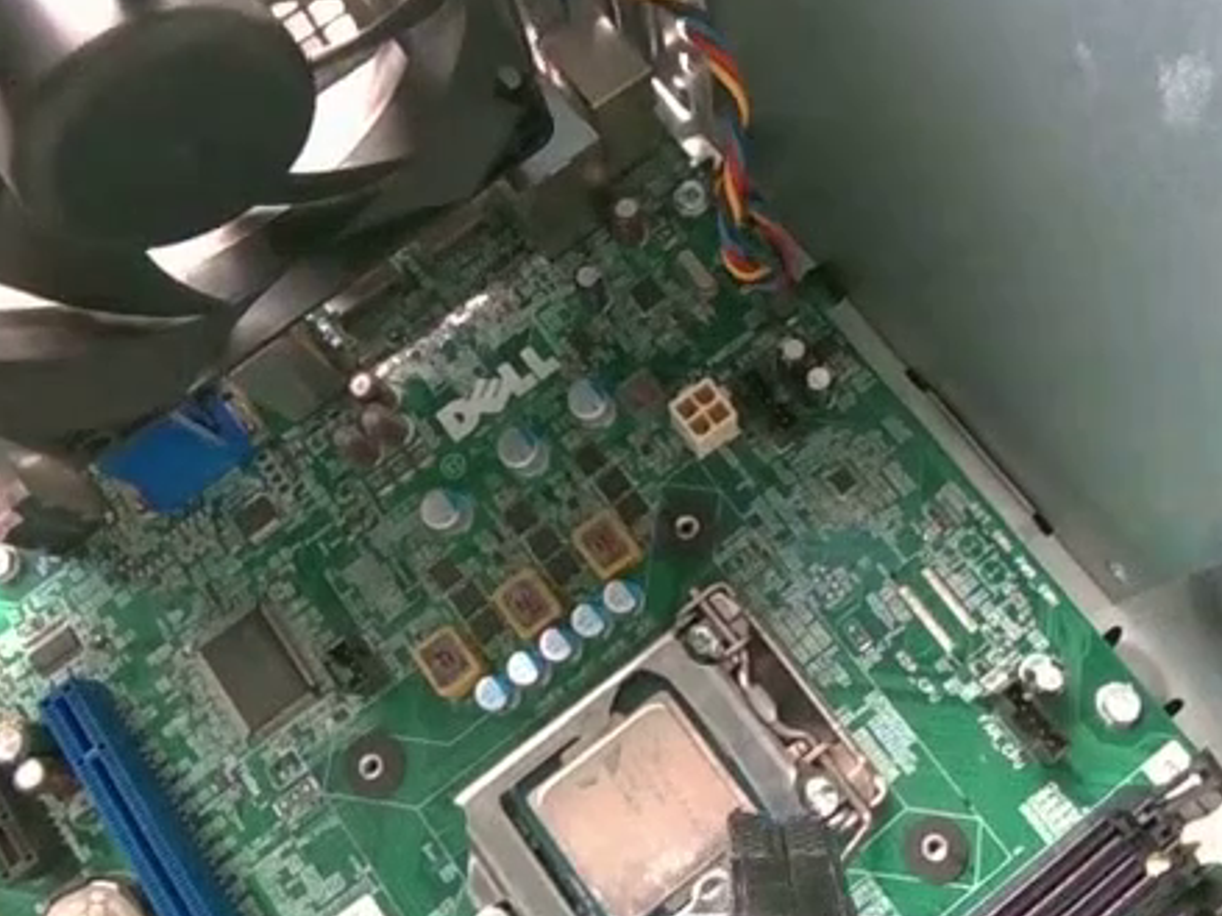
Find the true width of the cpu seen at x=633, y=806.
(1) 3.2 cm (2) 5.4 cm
1
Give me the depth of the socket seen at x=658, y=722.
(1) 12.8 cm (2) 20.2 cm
2
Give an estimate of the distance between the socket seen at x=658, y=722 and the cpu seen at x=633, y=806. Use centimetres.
1.5 cm.
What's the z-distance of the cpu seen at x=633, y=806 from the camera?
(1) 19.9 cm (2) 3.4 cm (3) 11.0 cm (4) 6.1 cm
1
